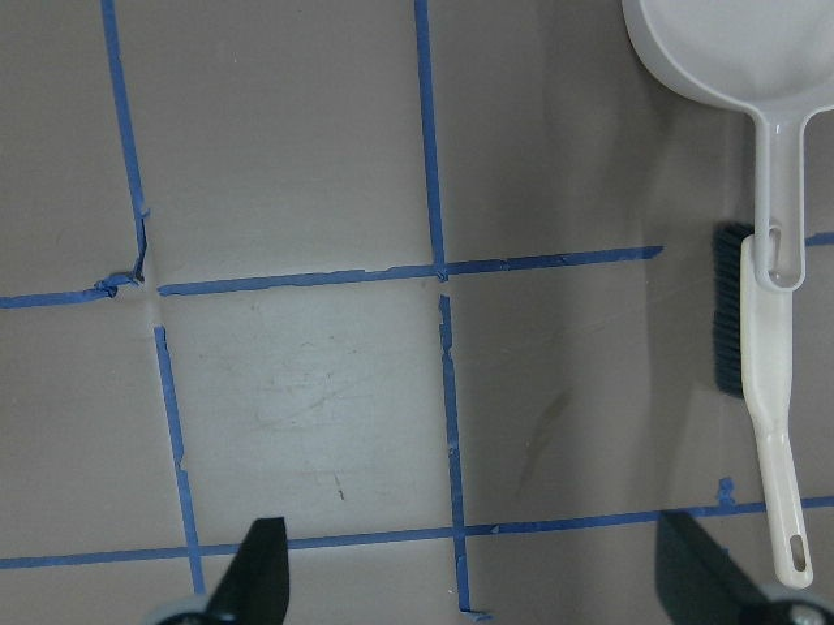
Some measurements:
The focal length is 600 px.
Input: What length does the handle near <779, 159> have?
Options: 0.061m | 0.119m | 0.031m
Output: 0.119m
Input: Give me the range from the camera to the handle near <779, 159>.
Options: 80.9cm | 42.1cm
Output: 42.1cm
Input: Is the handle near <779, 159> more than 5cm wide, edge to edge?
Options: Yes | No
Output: No
